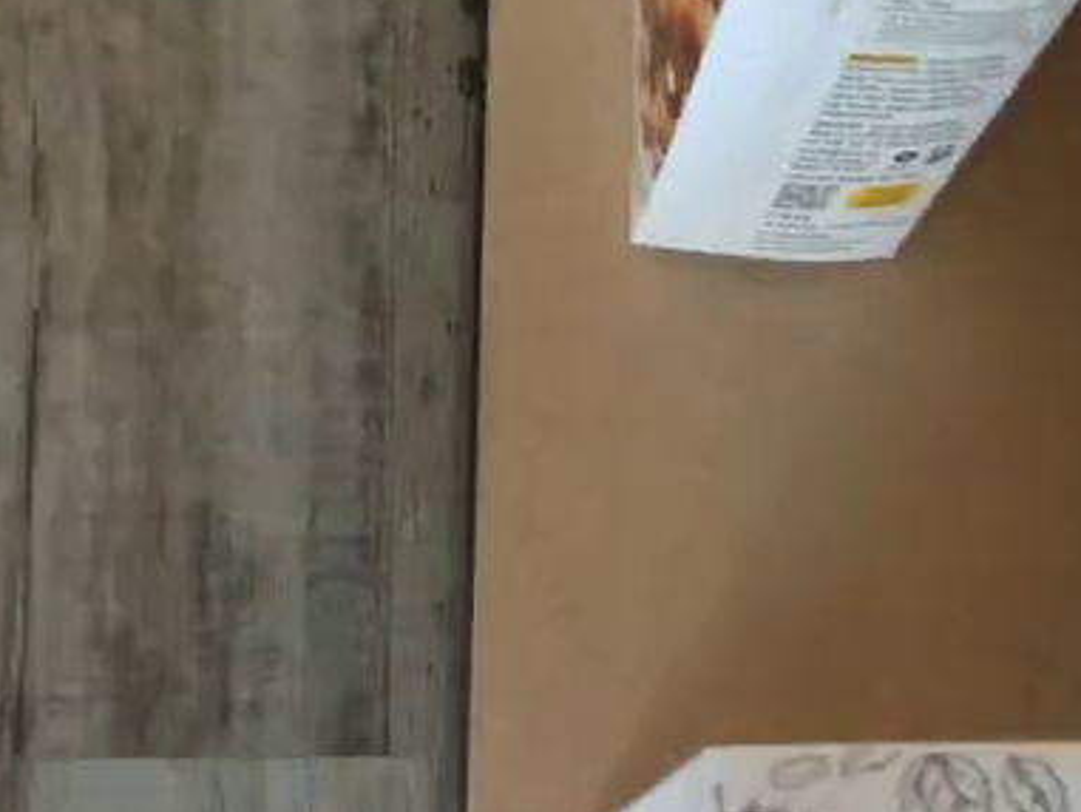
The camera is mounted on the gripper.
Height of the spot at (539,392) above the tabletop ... 0.0 inches
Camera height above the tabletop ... 13.4 inches
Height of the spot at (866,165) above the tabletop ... 1.9 inches
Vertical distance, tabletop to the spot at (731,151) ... 2.0 inches
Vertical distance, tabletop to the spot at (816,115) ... 2.6 inches
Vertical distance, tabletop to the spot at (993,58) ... 3.5 inches
